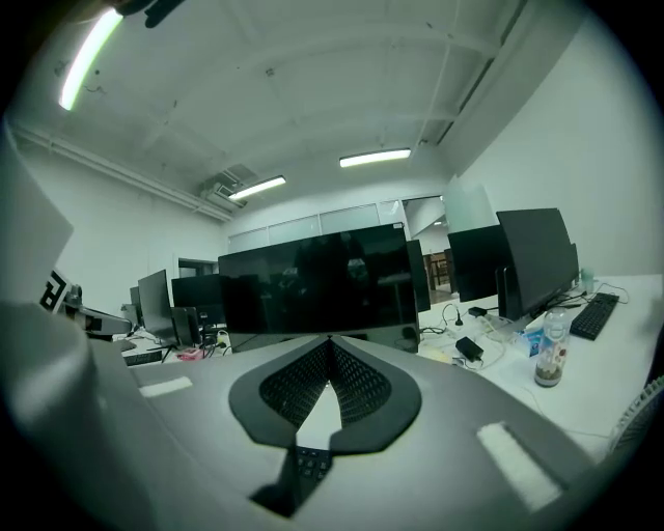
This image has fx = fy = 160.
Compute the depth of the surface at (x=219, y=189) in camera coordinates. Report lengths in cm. Roughly 260.3 centimetres from the viewpoint.
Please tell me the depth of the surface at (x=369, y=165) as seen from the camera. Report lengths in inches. 117.4 inches or so.
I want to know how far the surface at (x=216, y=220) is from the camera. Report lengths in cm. Depth: 336.1 centimetres.
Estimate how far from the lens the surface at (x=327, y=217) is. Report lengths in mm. I'd estimate 3061 millimetres.
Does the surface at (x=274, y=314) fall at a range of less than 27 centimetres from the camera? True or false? False
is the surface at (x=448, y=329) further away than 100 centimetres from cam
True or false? False
